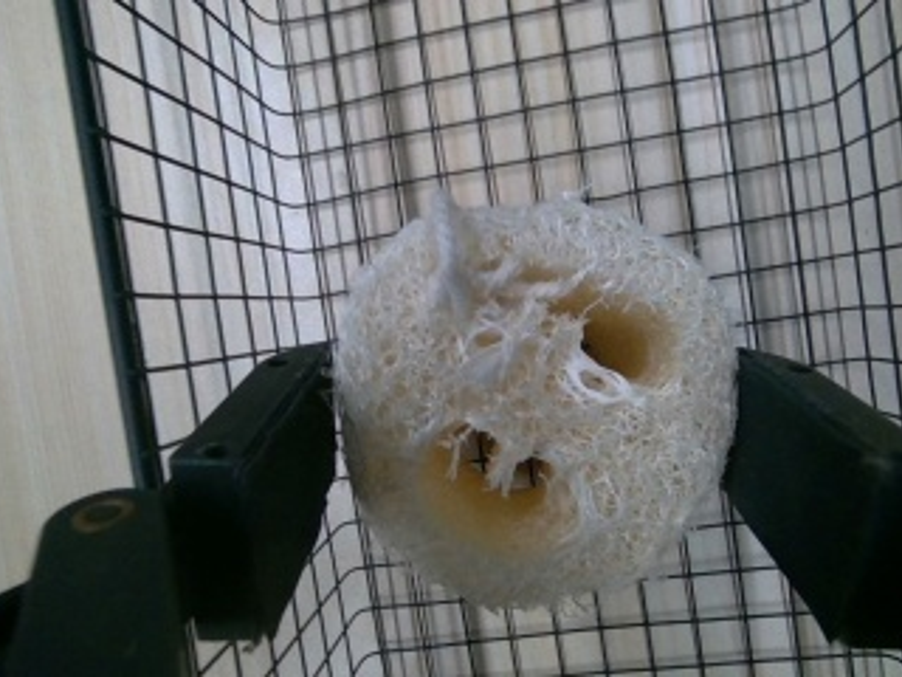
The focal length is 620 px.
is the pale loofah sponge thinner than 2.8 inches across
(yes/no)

Yes.

